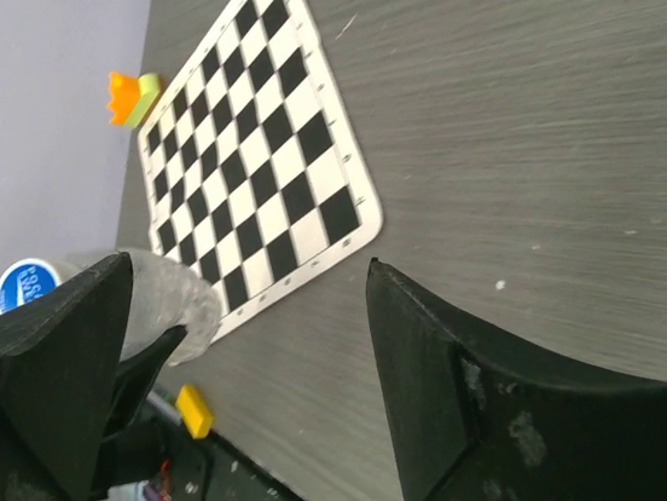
forward gripper travel left to the bottle at (177, 300):
59 millimetres
the bottle at (177, 300) lateral side relative to the gripper:
Left
